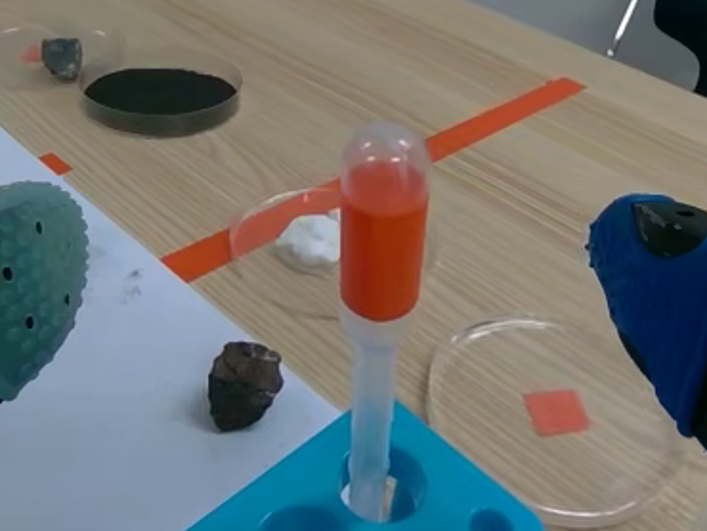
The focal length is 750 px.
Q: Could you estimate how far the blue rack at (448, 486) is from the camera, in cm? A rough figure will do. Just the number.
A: 16
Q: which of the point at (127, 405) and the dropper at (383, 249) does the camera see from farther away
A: point at (127, 405)
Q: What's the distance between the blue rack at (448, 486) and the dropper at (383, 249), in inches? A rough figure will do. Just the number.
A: 3
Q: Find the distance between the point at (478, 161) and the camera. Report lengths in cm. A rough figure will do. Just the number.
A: 41
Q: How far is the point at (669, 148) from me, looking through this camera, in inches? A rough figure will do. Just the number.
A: 18
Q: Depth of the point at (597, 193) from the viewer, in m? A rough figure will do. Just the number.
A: 0.40
